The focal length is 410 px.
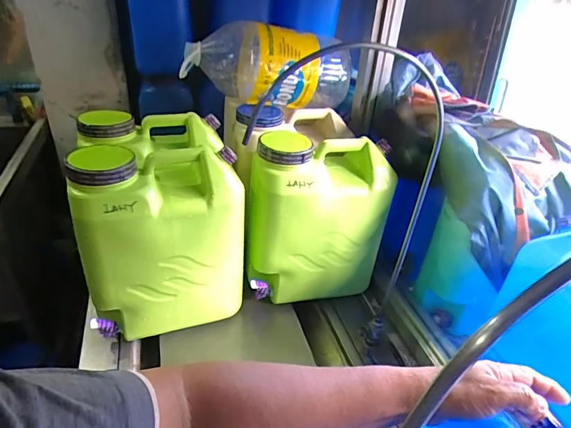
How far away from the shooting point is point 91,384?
0.275 metres

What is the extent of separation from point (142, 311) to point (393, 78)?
35.99 inches

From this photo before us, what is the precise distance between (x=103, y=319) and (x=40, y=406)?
0.717m

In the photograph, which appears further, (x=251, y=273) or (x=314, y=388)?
(x=251, y=273)

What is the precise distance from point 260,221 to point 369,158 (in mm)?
297

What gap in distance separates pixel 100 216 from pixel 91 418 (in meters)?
0.550

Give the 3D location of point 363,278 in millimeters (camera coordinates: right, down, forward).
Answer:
(209, 174, 1089)

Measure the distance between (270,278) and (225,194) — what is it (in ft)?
0.982

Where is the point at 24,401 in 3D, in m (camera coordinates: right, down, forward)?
(-0.147, 0.106, 0.229)

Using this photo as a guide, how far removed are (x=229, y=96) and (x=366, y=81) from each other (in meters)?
0.395

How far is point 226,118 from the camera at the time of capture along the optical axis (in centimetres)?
133.5

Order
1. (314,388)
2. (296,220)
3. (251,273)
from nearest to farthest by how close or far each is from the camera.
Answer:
(314,388) < (296,220) < (251,273)

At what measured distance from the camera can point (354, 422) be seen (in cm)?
37.1

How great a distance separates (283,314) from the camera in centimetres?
107.9

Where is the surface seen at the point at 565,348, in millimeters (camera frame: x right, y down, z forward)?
(472, 226, 683)

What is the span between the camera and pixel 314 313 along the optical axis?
3.569 ft

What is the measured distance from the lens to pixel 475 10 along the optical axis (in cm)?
124.8

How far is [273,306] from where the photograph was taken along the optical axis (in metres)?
1.080

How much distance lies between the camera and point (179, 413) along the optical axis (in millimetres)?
312

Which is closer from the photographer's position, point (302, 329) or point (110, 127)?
point (110, 127)

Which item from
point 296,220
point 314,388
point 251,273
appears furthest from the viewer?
point 251,273

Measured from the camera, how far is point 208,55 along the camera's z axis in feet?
3.635

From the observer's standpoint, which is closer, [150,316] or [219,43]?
[150,316]
